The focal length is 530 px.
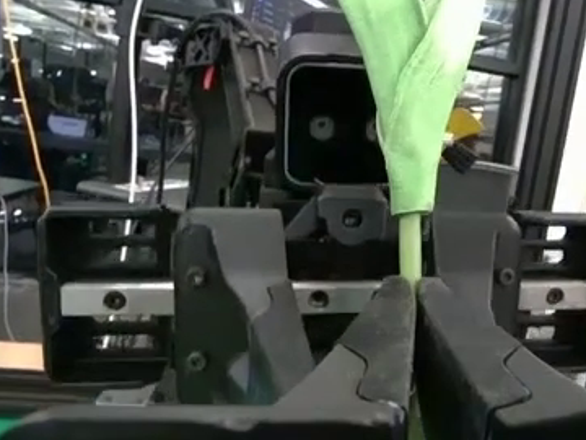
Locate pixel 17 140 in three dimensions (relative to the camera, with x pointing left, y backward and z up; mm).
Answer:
(1523, -3168, 444)

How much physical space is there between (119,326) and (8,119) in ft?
11.208

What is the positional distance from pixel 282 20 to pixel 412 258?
1.065 metres

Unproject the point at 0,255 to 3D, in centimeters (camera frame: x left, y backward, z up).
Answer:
(104.6, -207.2, -12.5)

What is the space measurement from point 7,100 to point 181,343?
136.67 inches

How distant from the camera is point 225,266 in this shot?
14.3cm

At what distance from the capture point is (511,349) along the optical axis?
0.069 metres

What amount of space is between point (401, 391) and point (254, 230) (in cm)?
9.3

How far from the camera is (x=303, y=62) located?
172 mm

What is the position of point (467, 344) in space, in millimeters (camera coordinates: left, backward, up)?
(-24, -71, -17)

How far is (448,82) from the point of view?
116 mm

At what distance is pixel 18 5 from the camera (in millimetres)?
3190

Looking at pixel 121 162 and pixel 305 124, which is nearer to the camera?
pixel 305 124

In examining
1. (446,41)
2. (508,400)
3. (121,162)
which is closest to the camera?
(508,400)

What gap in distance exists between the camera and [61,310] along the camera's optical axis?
169 mm

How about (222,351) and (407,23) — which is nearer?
(407,23)

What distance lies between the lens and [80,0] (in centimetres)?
323.7

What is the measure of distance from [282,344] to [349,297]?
0.046m

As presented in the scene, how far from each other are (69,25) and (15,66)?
15.15 inches

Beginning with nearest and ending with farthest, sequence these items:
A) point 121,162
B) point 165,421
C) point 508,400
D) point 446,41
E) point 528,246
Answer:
point 165,421
point 508,400
point 446,41
point 528,246
point 121,162

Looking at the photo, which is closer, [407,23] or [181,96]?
[407,23]

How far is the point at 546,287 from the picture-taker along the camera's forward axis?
0.171 metres

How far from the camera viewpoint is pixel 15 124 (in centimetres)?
318.0
